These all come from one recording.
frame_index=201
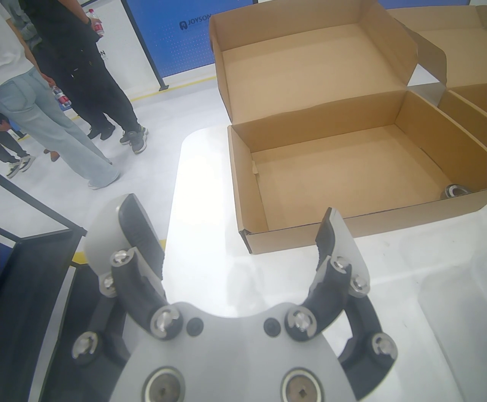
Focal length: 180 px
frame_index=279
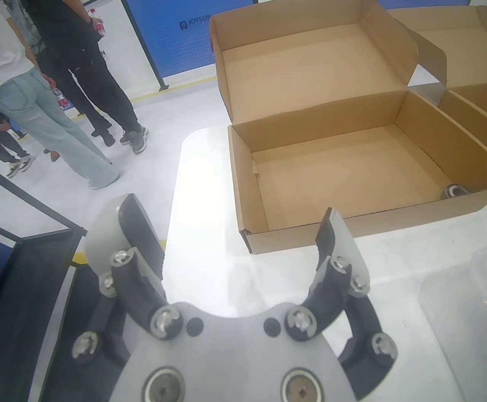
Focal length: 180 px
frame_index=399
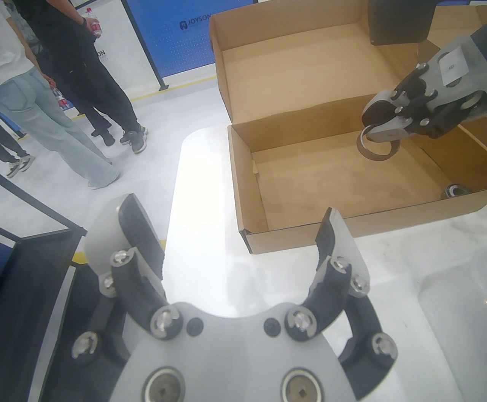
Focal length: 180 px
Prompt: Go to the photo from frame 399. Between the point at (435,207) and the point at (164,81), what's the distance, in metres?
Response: ~3.204 meters

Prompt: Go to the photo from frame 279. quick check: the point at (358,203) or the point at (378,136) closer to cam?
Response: Should be the point at (358,203).

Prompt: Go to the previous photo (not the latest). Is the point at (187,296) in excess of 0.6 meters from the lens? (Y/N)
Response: N

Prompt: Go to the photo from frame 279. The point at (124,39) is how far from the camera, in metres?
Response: 2.133 meters from the camera.

